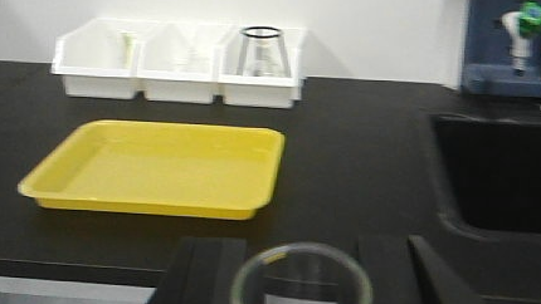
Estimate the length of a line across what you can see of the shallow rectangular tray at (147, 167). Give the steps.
Physical size ≈ 34.0 cm
Opposite edges: (42, 161), (276, 175)
Apparent size = √((276 - 42)² + (175 - 161)²) = 234 px
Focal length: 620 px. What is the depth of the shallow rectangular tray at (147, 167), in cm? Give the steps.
Distance = focal length × physical size / apparent size = 620 × 34.0 / 234 = 90.1 cm
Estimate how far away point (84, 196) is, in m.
0.804
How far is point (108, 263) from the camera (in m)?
0.725
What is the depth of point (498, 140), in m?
1.175
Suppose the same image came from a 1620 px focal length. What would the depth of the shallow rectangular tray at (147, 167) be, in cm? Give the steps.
Distance = focal length × physical size / apparent size = 1620 × 34.0 / 234 = 235.4 cm
